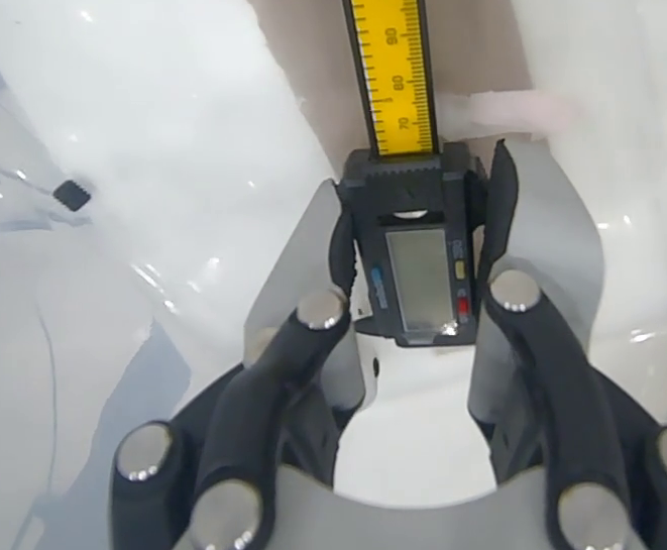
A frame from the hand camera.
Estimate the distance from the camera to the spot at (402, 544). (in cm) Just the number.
6.1
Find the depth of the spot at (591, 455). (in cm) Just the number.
6.3
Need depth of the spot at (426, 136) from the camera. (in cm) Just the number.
11.1
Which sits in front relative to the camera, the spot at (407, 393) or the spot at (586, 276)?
spot at (586, 276)
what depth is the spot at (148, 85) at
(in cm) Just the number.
12.8
